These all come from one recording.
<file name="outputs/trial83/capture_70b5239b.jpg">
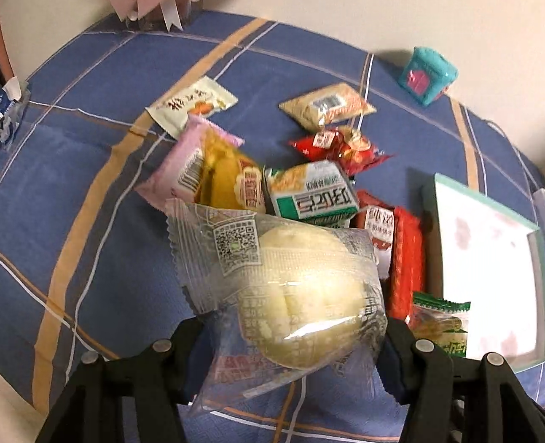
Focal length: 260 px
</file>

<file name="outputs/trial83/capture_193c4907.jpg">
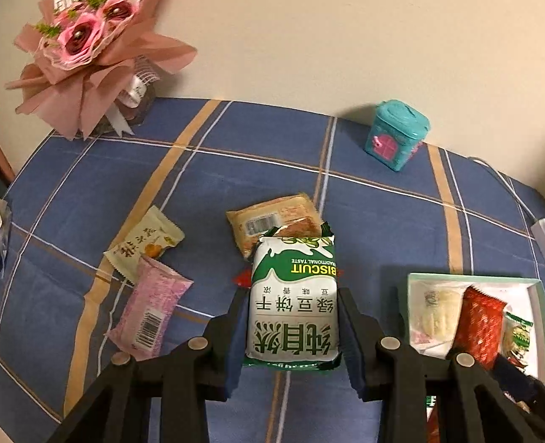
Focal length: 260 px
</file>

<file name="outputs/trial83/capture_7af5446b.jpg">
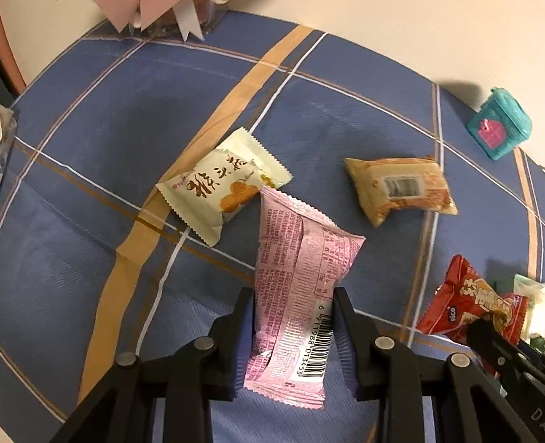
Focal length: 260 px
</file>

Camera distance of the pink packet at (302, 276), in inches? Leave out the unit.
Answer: 4.3
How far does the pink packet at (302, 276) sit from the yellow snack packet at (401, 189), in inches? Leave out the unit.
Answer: 5.1
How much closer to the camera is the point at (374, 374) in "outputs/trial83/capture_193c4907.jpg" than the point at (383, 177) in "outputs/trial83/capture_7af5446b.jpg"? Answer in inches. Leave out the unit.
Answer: 5.1
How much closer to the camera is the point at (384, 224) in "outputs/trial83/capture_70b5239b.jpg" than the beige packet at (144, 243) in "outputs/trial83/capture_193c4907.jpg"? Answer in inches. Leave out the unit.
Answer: 1.9
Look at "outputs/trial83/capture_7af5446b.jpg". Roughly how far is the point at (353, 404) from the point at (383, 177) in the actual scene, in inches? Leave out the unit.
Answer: 7.1
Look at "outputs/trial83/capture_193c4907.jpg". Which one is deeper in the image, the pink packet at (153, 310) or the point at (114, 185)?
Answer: point at (114, 185)
